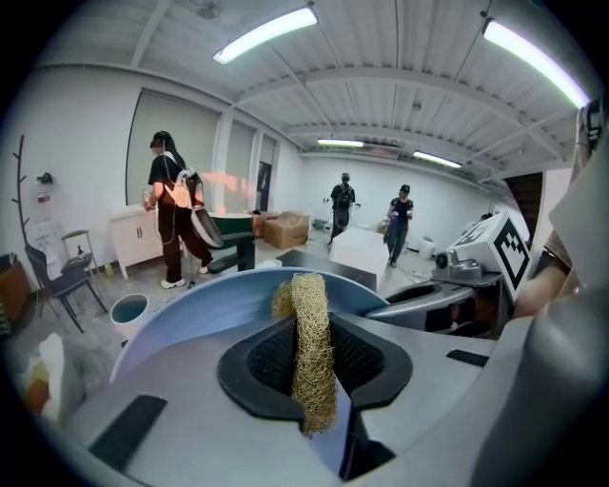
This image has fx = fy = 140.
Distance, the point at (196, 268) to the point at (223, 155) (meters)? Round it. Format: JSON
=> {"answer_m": 2.21}
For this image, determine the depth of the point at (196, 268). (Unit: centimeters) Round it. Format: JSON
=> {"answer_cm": 165}
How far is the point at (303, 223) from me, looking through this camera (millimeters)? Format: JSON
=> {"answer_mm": 2995}
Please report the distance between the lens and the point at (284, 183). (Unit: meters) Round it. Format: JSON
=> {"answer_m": 4.26}
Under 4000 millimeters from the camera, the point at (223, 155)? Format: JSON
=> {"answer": true}
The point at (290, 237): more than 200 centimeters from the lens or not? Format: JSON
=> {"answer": true}
